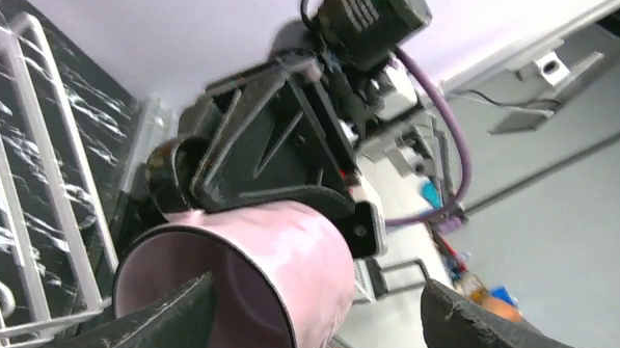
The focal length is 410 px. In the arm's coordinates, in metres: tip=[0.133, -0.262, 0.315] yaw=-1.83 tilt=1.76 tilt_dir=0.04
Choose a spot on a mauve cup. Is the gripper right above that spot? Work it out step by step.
Mauve cup: at (278, 259)
Going straight down, the gripper lands at: (299, 293)
Gap right in the picture ≈ -0.013 m
Gap up in the picture ≈ 0.007 m
Picture right, in the arm's axes = (cos(yaw), sin(yaw)) = (cos(-1.83), sin(-1.83)) = (-0.256, -0.967)
Picture up, in the arm's axes = (-sin(yaw), cos(yaw)) = (0.967, -0.256)
Move = gap right · picture right + gap up · picture up = -0.013 · (-0.256, -0.967) + 0.007 · (0.967, -0.256) = (0.010, 0.011) m
New position = tip + move = (0.133, -0.262) + (0.010, 0.011) = (0.143, -0.251) m
Length of the move = √(0.010² + 0.011²) = 0.015 m
Lined up (within 0.02 m)? 0.015 < 0.02, so yes
